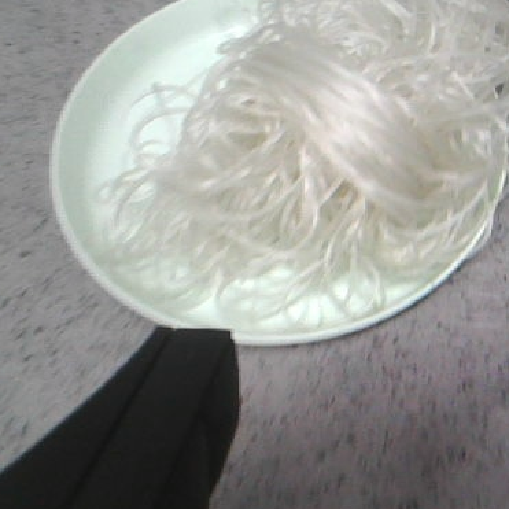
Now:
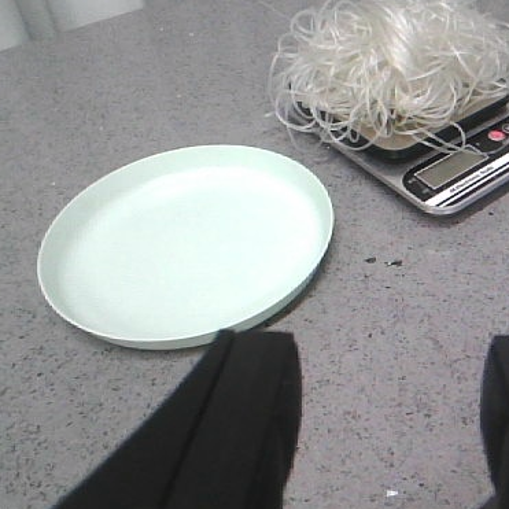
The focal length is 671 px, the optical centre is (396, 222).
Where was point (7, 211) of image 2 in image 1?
[29, 28]
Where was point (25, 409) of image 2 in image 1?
[12, 386]
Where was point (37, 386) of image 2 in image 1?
[34, 349]
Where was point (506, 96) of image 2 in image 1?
out of view
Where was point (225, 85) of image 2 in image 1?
out of view
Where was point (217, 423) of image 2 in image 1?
on the gripper
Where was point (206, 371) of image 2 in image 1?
on the gripper
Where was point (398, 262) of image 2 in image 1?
out of view
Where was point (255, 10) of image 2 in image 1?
out of view
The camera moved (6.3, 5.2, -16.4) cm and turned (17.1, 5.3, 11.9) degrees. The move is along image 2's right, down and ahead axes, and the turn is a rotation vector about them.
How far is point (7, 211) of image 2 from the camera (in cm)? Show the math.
Match in image 1: (29, 28)
Lens distortion: small
Without the rotation = (29, 28) rotated by (-17.1, -5.3, -11.9) degrees = (-59, 315)
Parallax in y = 315 - 211 = 104 px
Pixels from centre = 315 - 222 = 93 px
Depth = (focal length × move down - pixels from centre × move ahead) / parallax = (671 × 5.2 - 93 × (-16.4)) / 104 = (3489.2 - (-1525.2)) / 104 = 5014.4 / 104 = 48.2 cm
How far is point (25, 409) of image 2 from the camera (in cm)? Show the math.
Match in image 1: (12, 386)
Lens distortion: small
Without the rotation = (12, 386) rotated by (-17.1, -5.3, -11.9) degrees = (-70, 748)
Parallax in y = 748 - 409 = 339 px
Pixels from centre = 748 - 222 = 526 px
Depth = (focal length × move down - pixels from centre × move ahead) / parallax = (671 × 5.2 - 526 × (-16.4)) / 339 = (3489.2 - (-8626.4)) / 339 = 12115.6 / 339 = 35.7 cm
